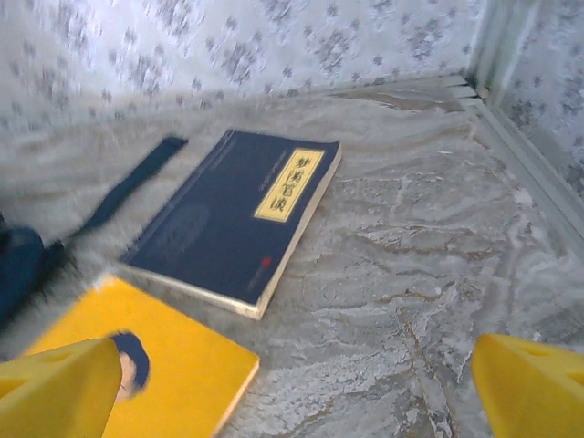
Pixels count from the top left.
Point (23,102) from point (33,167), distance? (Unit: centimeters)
about 11.3 centimeters
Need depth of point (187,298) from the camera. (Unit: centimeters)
about 26.5 centimeters
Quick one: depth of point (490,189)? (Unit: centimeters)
about 31.0 centimeters
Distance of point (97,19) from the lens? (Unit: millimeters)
about 379 millimeters
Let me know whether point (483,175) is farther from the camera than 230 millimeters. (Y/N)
Y
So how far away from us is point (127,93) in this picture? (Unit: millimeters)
about 441 millimeters
